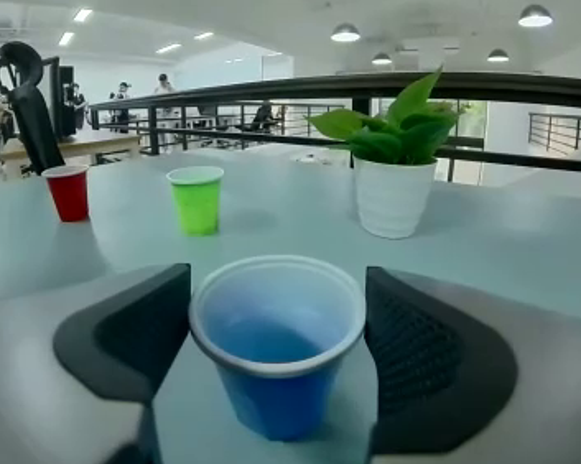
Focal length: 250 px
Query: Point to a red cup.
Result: <68, 193>
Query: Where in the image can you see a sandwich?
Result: not in frame
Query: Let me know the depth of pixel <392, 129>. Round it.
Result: roughly 27 centimeters
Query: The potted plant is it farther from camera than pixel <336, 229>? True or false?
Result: false
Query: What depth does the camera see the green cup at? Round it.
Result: roughly 29 centimeters
